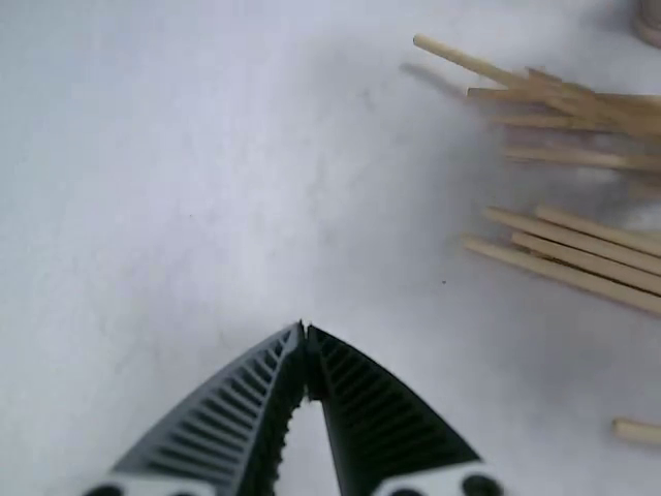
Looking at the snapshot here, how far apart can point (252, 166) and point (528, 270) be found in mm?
117

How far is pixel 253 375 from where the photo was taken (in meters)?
0.11

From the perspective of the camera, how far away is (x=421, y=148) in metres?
0.19

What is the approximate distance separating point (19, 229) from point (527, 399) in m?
0.23

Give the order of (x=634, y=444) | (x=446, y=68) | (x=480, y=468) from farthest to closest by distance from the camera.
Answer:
(x=446, y=68), (x=634, y=444), (x=480, y=468)

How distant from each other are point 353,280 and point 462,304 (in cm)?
4.0

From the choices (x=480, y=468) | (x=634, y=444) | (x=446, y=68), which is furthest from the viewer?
(x=446, y=68)

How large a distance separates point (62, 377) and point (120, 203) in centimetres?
7.8

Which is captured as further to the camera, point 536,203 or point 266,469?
point 536,203

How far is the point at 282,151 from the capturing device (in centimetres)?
20.1

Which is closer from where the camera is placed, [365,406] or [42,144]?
[365,406]

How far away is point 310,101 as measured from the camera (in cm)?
20.5

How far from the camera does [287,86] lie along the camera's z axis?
211 mm

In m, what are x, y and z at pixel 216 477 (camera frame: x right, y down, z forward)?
(-0.018, 0.040, 0.080)

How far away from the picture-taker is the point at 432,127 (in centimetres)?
18.9

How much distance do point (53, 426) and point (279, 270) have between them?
0.11 m

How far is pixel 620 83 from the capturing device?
0.18m

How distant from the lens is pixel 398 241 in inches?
7.02

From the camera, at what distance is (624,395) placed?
0.483 ft

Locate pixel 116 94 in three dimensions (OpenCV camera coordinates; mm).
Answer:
(-101, -73, 233)

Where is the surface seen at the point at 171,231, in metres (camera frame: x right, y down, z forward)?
(-0.064, -0.004, 0.203)

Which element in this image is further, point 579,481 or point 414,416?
point 579,481

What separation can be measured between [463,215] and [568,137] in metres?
0.05
